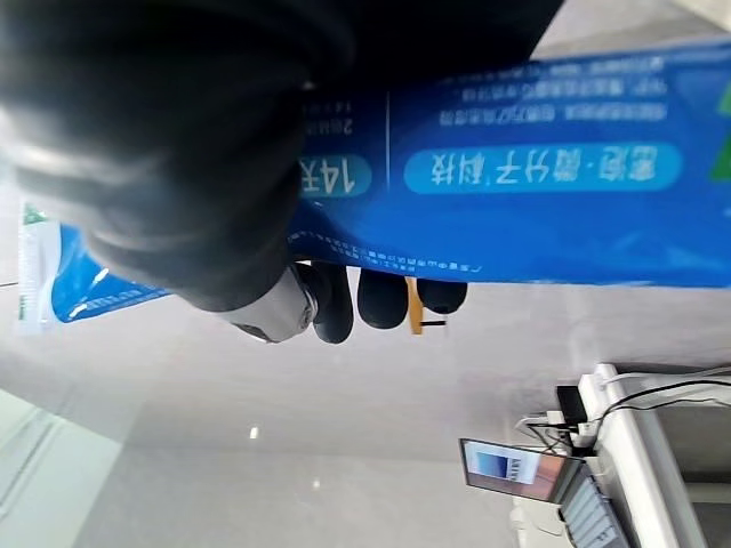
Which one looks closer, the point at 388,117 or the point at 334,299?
the point at 388,117

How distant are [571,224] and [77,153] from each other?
0.10 metres

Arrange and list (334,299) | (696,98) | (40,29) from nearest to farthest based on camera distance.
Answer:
(40,29) → (696,98) → (334,299)

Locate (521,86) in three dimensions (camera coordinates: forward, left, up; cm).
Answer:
(7.5, -3.5, 4.2)

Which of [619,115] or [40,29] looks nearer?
[40,29]

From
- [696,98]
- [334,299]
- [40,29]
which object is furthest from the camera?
[334,299]

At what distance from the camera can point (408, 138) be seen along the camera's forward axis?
82 millimetres

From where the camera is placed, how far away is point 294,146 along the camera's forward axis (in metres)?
0.07

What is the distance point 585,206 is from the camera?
80 millimetres

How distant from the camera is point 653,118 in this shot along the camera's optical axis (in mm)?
70

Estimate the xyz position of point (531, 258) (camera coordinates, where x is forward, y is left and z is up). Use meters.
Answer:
(0.091, -0.046, 0.008)

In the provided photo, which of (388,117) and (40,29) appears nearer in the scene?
(40,29)

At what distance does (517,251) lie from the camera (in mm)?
91

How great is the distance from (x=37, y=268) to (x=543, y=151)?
0.510ft

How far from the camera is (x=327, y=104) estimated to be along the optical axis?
8.6cm

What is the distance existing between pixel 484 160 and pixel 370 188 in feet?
0.09

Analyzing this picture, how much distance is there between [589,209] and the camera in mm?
80

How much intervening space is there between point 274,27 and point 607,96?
0.215ft

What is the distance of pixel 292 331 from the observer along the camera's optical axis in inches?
4.46

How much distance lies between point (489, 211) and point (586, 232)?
0.86 inches

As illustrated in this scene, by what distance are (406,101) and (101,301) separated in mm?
112

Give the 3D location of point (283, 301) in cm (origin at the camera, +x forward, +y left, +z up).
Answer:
(9.7, 1.8, -0.3)

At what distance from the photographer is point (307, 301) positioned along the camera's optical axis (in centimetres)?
11.3
